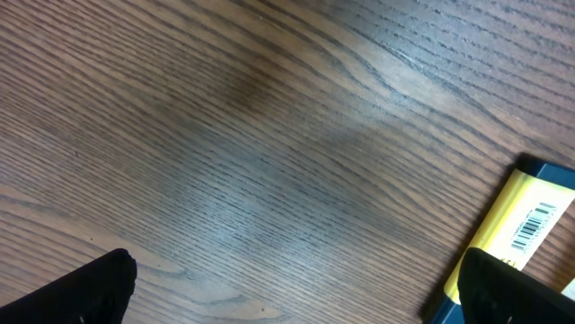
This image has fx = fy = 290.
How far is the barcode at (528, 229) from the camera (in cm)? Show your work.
True span: about 2.4 cm
Endpoints: (516, 247), (547, 204)
Span in the image = sqrt((547 - 516)^2 + (247 - 204)^2) = 53 px
Distance from the camera = focal length * true span / span in the image = 290 * 2.4 / 53 = 13.1 cm
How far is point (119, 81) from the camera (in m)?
0.144
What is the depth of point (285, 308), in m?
0.186
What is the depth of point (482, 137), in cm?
13.7
